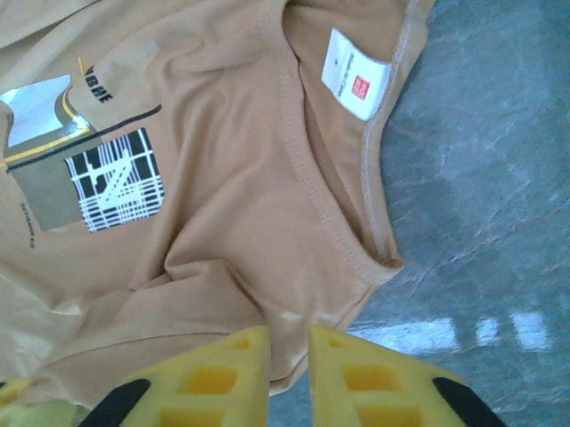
Is the gripper more to the left than the collar @ x=313, y=205 is? Yes.
If the end effector travels 200 mm straight along where it's pointed, does it stop short of the collar @ x=313, y=205? No.
